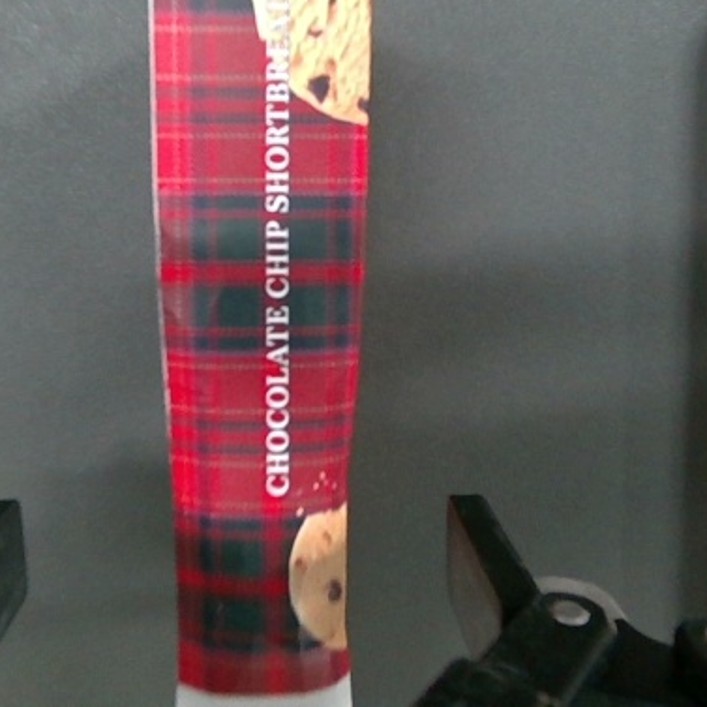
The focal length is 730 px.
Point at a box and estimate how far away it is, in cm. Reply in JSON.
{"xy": [261, 349], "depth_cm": 13.6}
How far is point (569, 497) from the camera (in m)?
0.241
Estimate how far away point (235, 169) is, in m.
0.132
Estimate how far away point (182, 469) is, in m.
0.141
